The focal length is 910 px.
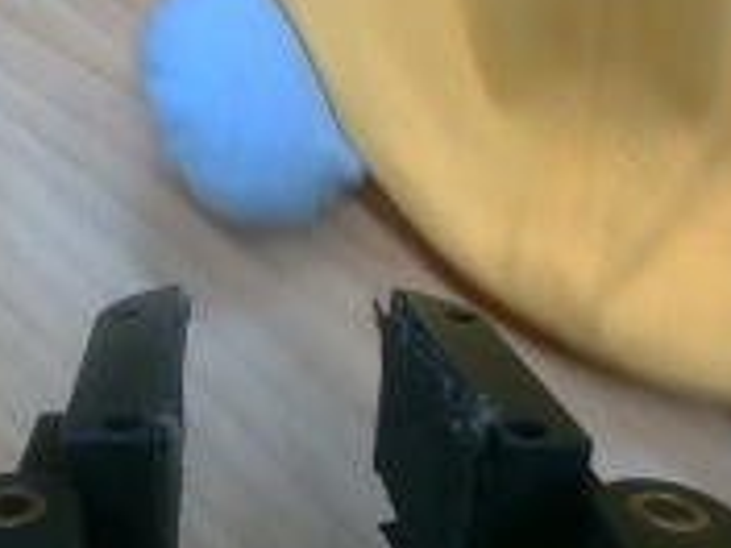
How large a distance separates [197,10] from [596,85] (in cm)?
6.4

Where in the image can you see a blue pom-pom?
[242,101]

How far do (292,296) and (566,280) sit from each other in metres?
0.04

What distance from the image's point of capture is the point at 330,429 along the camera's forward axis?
150 millimetres

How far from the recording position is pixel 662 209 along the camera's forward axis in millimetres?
153

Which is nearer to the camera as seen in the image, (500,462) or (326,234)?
(500,462)

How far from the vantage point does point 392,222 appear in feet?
0.57

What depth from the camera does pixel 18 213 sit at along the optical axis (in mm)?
153

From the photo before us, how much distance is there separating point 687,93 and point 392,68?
4.4 centimetres

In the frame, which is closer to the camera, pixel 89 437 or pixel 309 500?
pixel 89 437

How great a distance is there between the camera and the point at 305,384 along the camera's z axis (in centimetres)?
15.3

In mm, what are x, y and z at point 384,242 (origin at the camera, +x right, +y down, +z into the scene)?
(3, -6, 172)

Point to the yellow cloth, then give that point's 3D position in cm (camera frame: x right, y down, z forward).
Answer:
(662, 80), at (4.4, -2.9, 14.9)

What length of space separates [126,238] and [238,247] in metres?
0.02

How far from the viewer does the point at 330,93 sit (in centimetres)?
15.0

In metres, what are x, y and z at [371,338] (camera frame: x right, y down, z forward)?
(0.001, 0.011, 0.161)

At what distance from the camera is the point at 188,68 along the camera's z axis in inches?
5.51

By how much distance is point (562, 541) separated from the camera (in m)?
0.08

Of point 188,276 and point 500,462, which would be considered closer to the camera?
point 500,462
